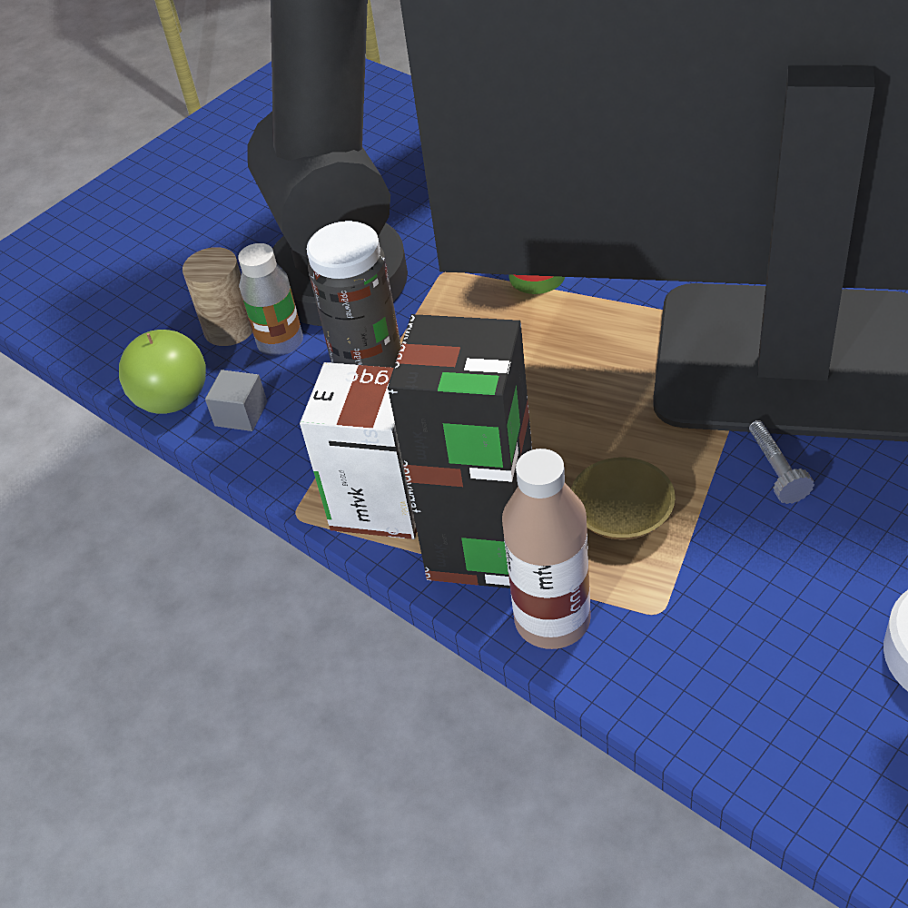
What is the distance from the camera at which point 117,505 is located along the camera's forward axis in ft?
6.222

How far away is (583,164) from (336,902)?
3.022ft

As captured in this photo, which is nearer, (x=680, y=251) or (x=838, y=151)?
(x=838, y=151)

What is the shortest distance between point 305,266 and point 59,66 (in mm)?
1943

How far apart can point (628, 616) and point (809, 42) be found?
16.14 inches

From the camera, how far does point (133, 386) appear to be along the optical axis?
3.439ft

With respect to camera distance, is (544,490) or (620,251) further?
(620,251)

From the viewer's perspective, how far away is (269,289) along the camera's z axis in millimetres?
1072

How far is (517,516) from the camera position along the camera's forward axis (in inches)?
31.70

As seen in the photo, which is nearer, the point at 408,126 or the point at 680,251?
the point at 680,251

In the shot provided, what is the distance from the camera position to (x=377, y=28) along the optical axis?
275.5cm

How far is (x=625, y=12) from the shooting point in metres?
0.842

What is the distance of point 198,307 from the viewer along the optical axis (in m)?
1.114

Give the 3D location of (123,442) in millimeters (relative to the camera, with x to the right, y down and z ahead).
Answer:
(-521, -18, 1984)

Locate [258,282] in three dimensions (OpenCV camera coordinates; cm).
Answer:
(-16.6, -14.5, 106.8)

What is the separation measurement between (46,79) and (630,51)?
2217mm

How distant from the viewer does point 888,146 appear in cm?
88.1
